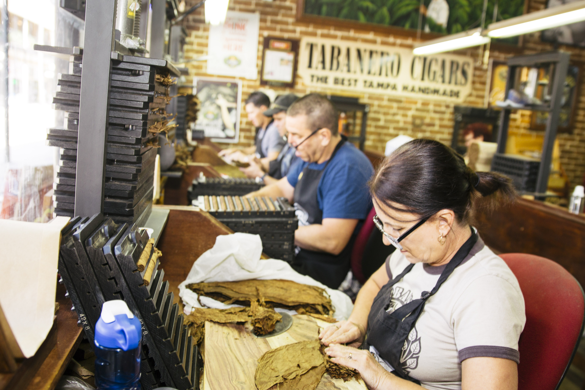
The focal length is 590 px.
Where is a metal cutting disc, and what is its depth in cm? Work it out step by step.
Position in the image: (278, 326)
Endpoints: (258, 338), (292, 317)
Apparent size = sqrt((292 - 258)^2 + (338 - 317)^2) = 40 px
Physical size: about 9.2 cm
Depth = focal length * physical size / apparent size = 590 * 9.2 / 40 = 135.7 cm
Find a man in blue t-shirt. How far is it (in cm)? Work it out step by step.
Position in the image: (323, 190)
Endpoints: (316, 93), (330, 286)
Apparent size = sqrt((330 - 316)^2 + (286 - 93)^2) = 194 px
Physical size: about 71.2 cm
Depth = focal length * physical size / apparent size = 590 * 71.2 / 194 = 216.5 cm
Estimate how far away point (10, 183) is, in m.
1.420
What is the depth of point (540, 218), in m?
2.782
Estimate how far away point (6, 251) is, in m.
0.986
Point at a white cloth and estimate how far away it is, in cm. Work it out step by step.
Position in the image: (247, 268)
Endpoints: (193, 263), (349, 297)
Apparent size = sqrt((349 - 193)^2 + (297 - 263)^2) = 160 px
Physical size: about 43.9 cm
Depth = focal length * physical size / apparent size = 590 * 43.9 / 160 = 161.9 cm
